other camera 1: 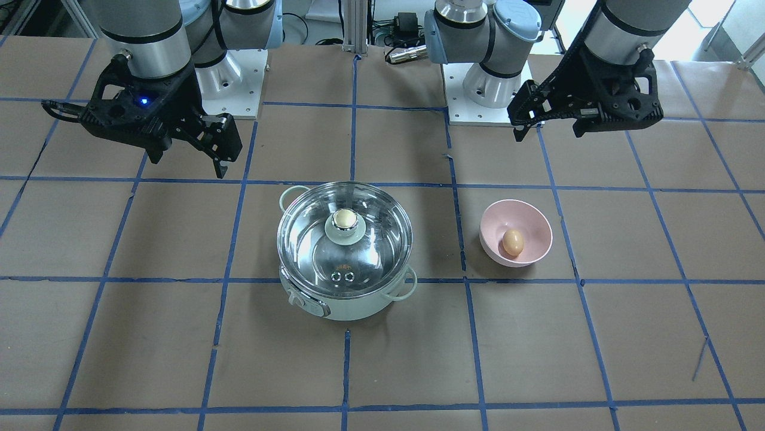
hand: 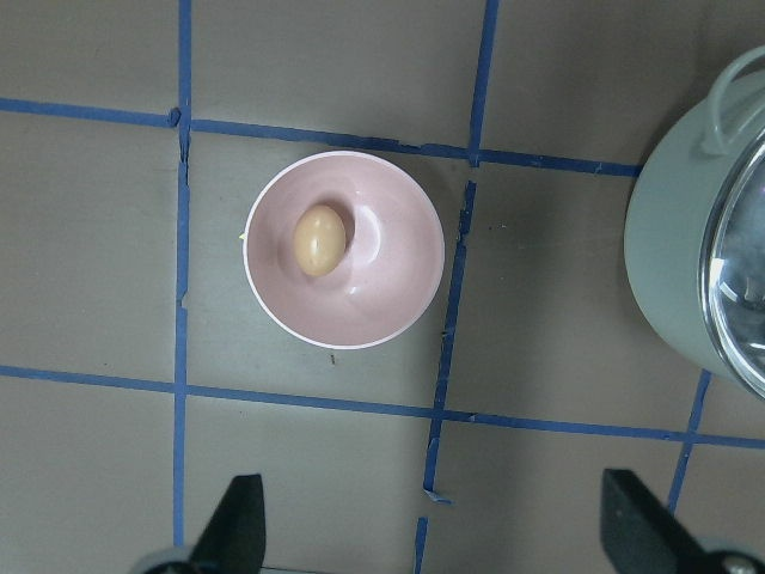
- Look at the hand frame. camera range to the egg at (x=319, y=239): 440 mm
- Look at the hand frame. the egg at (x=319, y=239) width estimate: 45 mm
